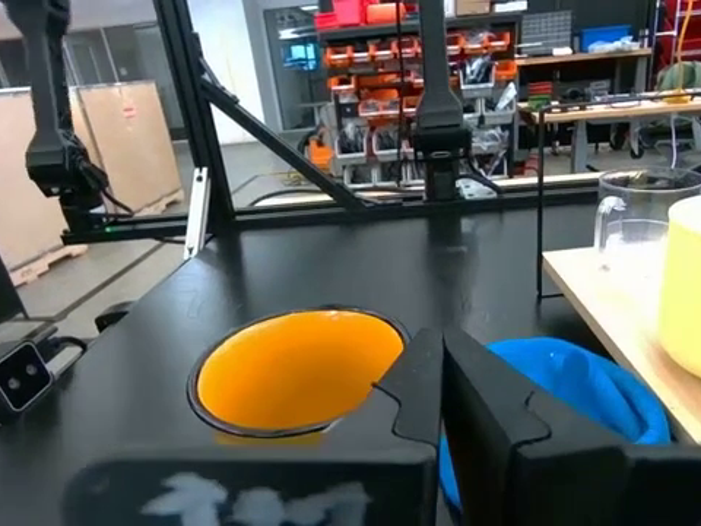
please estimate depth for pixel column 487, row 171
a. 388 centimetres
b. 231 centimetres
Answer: b.
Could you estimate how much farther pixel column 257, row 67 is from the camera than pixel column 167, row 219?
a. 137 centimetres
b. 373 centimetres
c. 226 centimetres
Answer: b.
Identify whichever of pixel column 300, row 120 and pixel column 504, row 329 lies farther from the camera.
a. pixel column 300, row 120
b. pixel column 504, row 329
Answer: a.
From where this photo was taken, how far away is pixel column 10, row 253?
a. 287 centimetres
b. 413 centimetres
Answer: a.
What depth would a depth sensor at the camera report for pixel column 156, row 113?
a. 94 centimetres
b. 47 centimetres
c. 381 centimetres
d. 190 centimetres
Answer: c.
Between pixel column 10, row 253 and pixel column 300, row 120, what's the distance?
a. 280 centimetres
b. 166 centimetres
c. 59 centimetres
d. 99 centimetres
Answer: a.
